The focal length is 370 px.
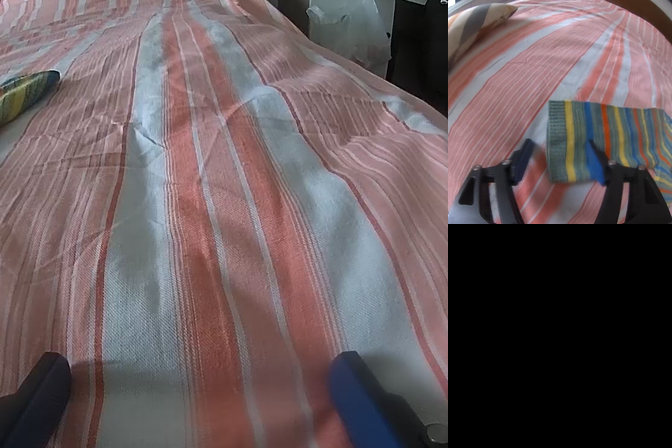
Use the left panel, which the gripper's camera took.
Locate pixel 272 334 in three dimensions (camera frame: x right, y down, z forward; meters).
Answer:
(0.014, 0.031, 0.104)

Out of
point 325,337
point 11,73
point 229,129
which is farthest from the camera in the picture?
point 11,73

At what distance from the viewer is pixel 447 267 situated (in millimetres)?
112

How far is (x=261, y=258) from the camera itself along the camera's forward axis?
12.7 cm

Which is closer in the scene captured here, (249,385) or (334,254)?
(249,385)

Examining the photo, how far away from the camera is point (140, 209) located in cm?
15.4

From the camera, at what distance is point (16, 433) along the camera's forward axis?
62mm

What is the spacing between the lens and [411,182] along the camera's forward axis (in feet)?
0.499

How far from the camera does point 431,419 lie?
2.95 inches

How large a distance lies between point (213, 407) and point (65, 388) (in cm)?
4.0

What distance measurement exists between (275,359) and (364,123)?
6.69 inches

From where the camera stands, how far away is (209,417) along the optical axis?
3.36 inches

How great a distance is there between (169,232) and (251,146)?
7.3cm

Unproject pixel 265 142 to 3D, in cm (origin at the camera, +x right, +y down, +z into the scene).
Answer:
(2.2, -4.3, 19.2)

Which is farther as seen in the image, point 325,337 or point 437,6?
point 437,6

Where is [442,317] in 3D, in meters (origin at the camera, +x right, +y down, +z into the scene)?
(0.067, 0.027, 0.097)

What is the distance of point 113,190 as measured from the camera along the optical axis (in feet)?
0.544

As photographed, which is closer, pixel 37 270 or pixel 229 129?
pixel 37 270

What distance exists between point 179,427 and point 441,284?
91 millimetres

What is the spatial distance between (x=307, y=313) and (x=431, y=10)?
172.7 centimetres

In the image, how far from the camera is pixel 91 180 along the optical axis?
6.83 inches

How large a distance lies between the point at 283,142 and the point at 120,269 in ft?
0.363

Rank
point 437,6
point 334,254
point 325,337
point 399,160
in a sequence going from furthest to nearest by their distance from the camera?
point 437,6 → point 399,160 → point 334,254 → point 325,337
